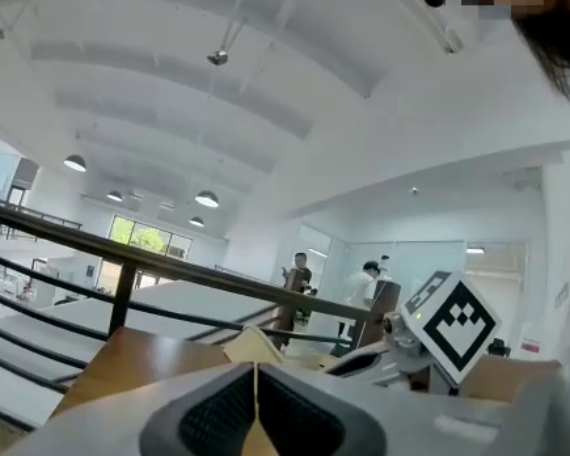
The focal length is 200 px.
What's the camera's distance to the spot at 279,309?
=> ~98.4 inches
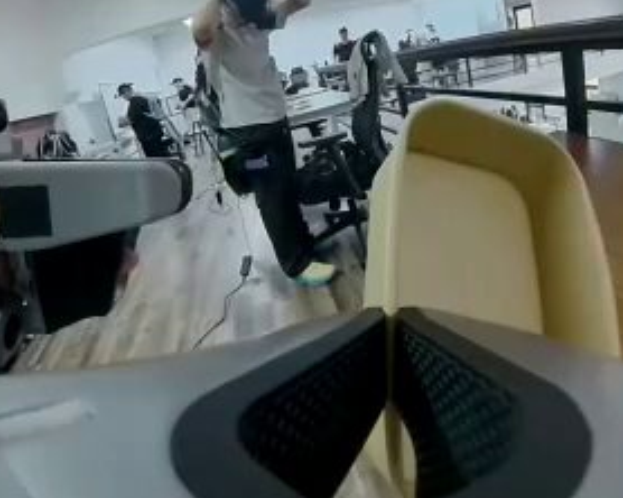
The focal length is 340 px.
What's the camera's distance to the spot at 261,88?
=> ~57.9 inches
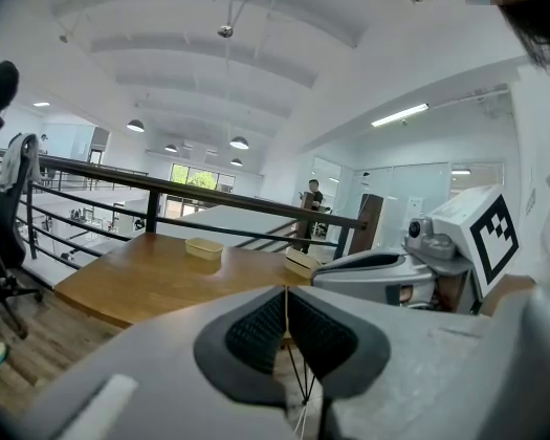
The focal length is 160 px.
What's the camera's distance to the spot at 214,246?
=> ~28.8 inches
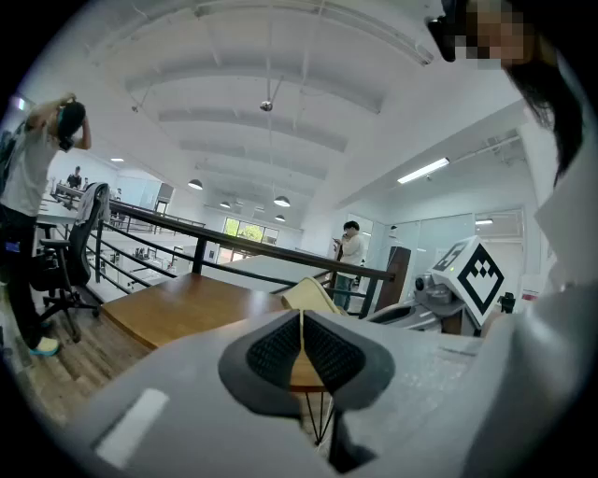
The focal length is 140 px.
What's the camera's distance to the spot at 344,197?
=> ~101.4 inches
